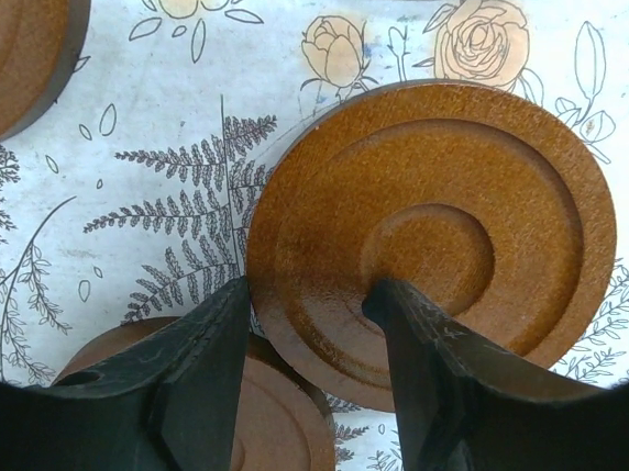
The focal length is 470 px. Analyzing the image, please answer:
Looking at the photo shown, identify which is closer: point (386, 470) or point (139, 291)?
point (139, 291)

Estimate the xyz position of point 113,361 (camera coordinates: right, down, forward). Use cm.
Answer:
(-3.4, 2.2, 8.1)

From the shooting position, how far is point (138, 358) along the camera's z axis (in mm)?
82

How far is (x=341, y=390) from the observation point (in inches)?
6.22

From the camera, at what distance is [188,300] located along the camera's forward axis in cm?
16.1

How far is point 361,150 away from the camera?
128 mm

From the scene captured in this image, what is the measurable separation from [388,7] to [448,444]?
4.15 inches

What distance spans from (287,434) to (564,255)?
113 millimetres

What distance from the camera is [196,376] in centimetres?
8.0

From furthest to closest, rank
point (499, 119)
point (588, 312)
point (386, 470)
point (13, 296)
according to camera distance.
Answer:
point (386, 470) > point (13, 296) > point (588, 312) > point (499, 119)

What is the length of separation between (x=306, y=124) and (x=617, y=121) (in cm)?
9.0

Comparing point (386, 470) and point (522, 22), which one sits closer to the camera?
point (522, 22)

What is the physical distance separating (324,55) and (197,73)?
36 mm

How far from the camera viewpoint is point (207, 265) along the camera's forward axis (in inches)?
6.13

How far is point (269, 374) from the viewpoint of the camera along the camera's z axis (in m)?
0.159

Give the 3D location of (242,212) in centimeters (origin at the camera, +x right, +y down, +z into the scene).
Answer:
(-2.2, -0.7, 14.8)

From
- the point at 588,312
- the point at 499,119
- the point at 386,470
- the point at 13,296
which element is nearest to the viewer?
the point at 499,119

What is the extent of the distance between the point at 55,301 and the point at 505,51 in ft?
0.534

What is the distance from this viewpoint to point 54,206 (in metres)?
0.150

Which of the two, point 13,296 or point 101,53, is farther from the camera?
point 13,296

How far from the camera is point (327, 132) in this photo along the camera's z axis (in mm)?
125

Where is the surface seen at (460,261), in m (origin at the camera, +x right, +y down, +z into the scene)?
(0.044, 0.008, 0.141)

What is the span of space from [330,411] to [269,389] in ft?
0.093
